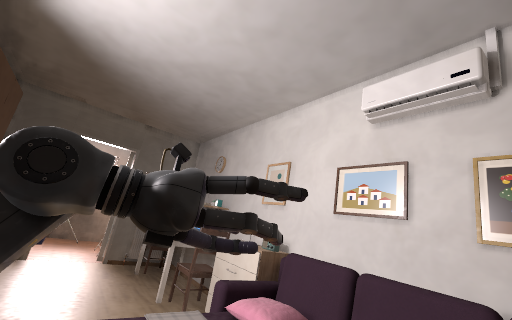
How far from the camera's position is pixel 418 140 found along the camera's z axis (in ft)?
6.123

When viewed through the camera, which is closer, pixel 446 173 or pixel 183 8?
pixel 446 173

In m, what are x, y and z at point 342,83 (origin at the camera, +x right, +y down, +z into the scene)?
(0.887, -0.784, 2.520)

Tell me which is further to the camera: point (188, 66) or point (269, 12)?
point (188, 66)

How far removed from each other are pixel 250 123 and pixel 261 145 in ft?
1.841

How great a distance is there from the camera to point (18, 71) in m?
3.552

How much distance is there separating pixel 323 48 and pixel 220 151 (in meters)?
2.886

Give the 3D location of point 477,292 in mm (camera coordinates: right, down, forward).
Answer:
(1247, 746, 1384)

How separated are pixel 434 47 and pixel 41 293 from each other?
172.28 inches

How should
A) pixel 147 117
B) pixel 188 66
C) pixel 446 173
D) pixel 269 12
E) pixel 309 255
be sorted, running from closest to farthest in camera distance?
pixel 446 173
pixel 269 12
pixel 309 255
pixel 188 66
pixel 147 117

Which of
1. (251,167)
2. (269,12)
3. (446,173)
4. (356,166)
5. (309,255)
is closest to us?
(446,173)

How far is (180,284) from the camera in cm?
383.2

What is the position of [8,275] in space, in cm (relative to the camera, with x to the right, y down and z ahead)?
(-297.7, 138.9, 295.6)

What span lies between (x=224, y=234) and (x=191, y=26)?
229.2 cm

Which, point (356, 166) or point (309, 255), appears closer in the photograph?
point (356, 166)

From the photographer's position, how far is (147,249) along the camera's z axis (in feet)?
14.984

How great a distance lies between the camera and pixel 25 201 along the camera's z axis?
22.2cm

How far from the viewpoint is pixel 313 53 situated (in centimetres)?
217.5

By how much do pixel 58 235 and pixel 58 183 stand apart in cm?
728.4

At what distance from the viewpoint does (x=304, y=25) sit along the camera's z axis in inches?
74.78

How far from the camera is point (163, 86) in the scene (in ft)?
10.623

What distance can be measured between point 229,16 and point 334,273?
2.096m

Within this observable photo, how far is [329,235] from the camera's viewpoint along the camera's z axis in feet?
7.345
